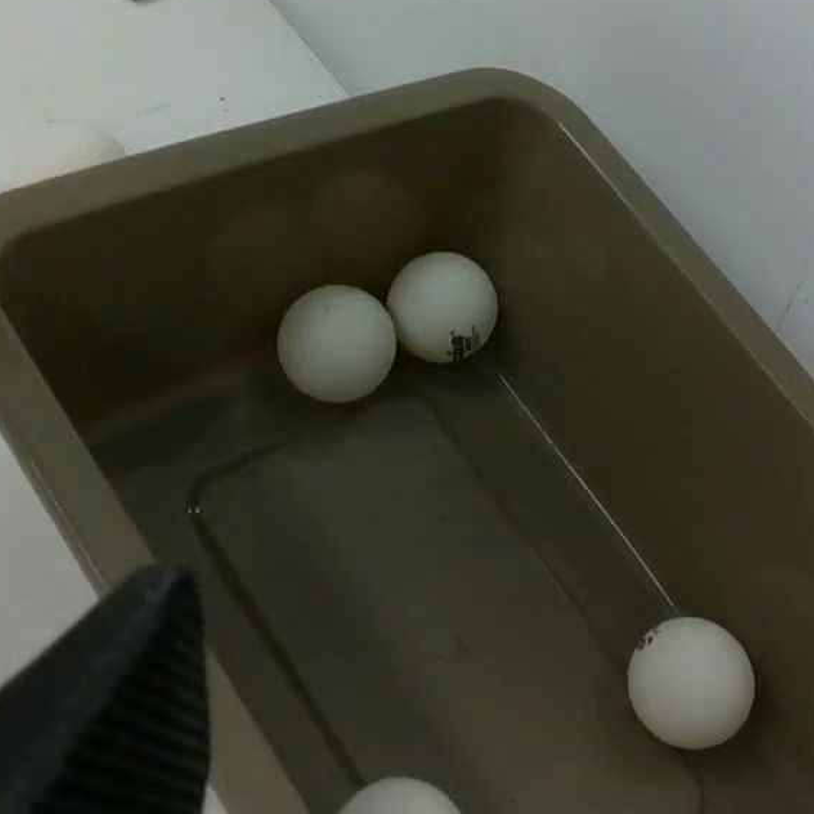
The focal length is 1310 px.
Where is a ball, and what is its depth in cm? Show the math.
Pixel: (690, 666)
Opposite edges: (637, 648), (745, 719)
Apparent span = sqrt((745 - 637)^2 + (719 - 648)^2) = 129 px
Actual span: about 3.9 cm
Distance = focal length * actual span / apparent span = 1310 * 3.9 / 129 = 39.6 cm
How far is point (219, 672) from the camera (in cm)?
29.6
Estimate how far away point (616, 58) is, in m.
0.457
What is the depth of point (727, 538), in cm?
44.2
